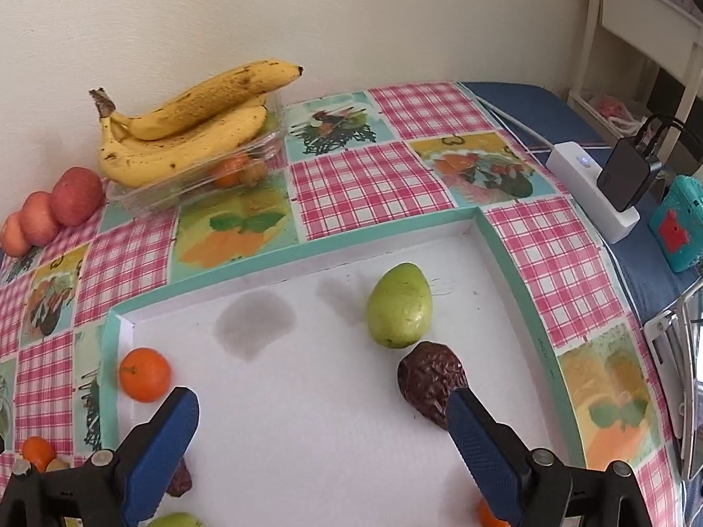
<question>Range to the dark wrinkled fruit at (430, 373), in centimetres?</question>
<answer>In this image, the depth of the dark wrinkled fruit at (430, 373) is roughly 15.7 centimetres.</answer>
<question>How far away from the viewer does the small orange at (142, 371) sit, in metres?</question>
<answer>Seen from the camera, the small orange at (142, 371) lies at a depth of 0.184 metres.</answer>
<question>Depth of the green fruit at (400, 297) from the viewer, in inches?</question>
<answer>From where the picture was taken, the green fruit at (400, 297) is about 6.9 inches away.</answer>
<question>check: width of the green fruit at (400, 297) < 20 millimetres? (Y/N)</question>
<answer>N</answer>
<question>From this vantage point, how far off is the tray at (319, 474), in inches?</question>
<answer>From the lens, the tray at (319, 474) is about 6.7 inches away.</answer>
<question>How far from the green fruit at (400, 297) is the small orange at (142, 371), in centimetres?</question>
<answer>The estimated distance from the green fruit at (400, 297) to the small orange at (142, 371) is 16.8 centimetres.</answer>
